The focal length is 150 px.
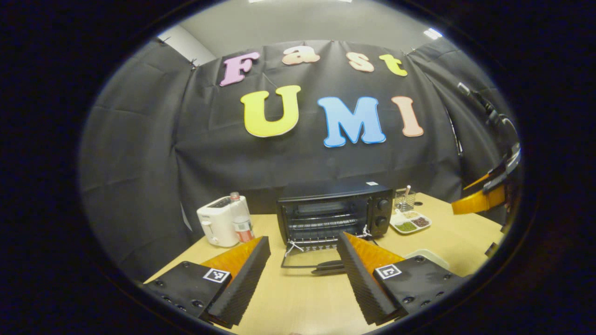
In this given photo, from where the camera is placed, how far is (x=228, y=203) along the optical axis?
537 millimetres

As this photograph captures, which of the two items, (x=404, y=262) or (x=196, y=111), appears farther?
(x=196, y=111)

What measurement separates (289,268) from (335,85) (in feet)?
3.37

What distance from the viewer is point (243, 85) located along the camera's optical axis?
0.79m

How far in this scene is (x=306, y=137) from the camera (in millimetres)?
777

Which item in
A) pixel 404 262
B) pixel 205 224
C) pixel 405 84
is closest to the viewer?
pixel 404 262

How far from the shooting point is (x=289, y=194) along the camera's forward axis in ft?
1.57

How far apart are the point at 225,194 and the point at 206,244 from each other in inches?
15.48

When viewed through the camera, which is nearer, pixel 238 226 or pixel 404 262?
pixel 404 262

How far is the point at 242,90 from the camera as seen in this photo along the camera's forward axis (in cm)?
79.0

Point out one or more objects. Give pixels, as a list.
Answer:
- pale grey wall (298, 23)

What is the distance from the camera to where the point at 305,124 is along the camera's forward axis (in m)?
0.78

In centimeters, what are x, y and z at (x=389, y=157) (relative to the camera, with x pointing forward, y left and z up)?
(73.0, -52.0, 8.6)

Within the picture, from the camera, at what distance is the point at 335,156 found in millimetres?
772

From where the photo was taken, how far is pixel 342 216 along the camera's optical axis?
545 millimetres

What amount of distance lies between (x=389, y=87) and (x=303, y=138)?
748 millimetres

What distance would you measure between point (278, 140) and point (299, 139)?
11.0 centimetres

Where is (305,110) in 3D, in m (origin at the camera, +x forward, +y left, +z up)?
(0.773, -0.043, 0.381)
